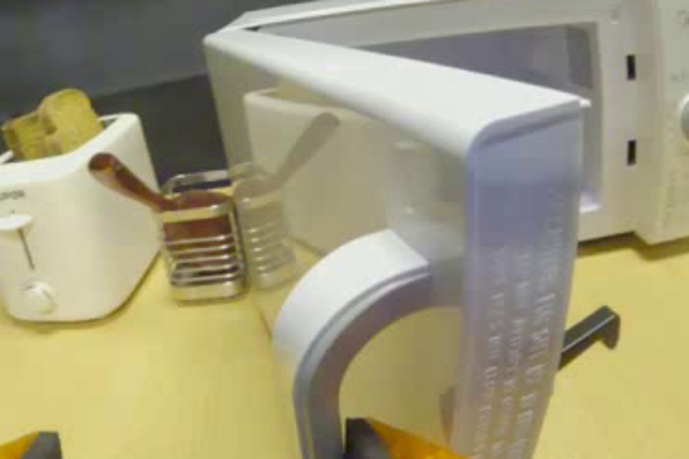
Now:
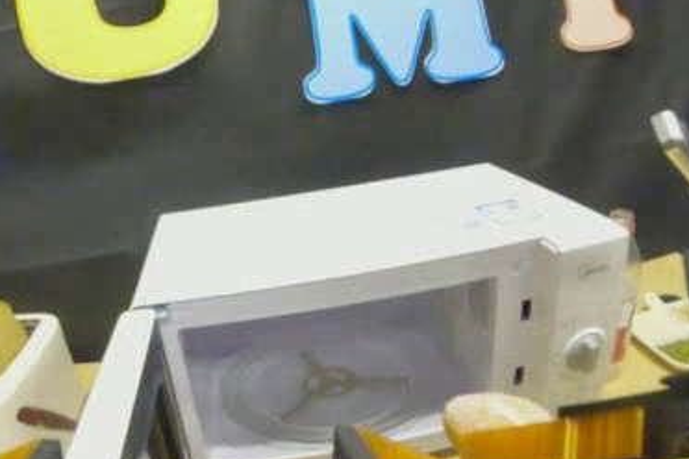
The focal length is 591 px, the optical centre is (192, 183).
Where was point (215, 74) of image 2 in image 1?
out of view
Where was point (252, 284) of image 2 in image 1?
[340, 10]
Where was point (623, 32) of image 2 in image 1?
out of view
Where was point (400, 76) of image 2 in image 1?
out of view
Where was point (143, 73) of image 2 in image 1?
out of view
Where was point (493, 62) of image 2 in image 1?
out of view
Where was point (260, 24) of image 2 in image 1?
out of view
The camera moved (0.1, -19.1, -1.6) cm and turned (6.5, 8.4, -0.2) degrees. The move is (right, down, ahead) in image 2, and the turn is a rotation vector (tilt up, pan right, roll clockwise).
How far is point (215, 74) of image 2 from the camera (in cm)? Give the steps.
Match in image 1: out of view, so can't triangulate
Estimated depth ≈ 85.7 cm
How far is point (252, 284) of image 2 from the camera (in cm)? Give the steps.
Match in image 1: (340, 10)
Lens distortion: too large to triangulate
Estimated depth ≈ 46.3 cm
